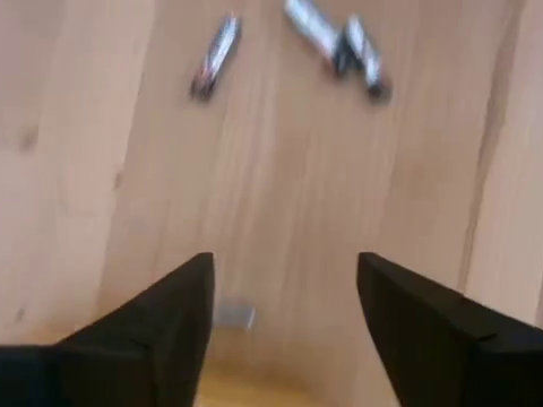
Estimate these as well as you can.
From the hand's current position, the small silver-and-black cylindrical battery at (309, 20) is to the right.
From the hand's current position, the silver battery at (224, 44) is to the left.
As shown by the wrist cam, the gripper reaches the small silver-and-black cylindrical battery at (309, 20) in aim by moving up.
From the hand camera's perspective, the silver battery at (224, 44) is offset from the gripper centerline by seven centimetres up.
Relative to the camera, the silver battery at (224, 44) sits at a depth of nineteen centimetres.
